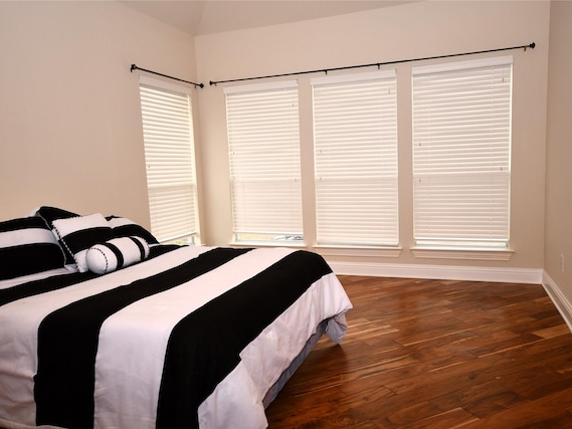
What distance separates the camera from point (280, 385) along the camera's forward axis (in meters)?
2.32

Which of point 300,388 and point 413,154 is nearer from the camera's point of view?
point 300,388

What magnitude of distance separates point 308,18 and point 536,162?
9.01 feet

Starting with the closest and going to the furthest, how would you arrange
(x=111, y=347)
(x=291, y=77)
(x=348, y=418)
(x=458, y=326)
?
1. (x=111, y=347)
2. (x=348, y=418)
3. (x=458, y=326)
4. (x=291, y=77)

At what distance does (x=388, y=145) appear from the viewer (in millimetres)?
4615

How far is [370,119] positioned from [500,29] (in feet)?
4.72

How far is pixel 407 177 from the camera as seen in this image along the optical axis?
179 inches

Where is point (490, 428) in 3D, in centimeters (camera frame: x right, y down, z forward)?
(93, 98, 200)

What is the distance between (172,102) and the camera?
193 inches

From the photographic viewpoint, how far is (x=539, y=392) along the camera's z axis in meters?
2.28

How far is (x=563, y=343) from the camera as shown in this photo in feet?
9.37

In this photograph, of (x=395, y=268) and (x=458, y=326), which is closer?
(x=458, y=326)

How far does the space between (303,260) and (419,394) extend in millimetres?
991

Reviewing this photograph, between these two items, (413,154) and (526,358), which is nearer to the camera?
(526,358)

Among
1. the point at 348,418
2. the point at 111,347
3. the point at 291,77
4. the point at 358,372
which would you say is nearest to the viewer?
the point at 111,347

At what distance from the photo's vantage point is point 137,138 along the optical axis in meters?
4.35

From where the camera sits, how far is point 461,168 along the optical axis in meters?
4.35

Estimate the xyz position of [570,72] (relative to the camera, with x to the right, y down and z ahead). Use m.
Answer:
(2.08, -1.04, 3.18)

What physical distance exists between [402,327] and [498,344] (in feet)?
2.13

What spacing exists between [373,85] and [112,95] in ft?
8.48

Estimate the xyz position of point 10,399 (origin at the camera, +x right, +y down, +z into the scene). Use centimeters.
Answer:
(-116, 78, 187)

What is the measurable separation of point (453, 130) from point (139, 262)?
3230 mm

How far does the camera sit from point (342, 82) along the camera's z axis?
4.72 m
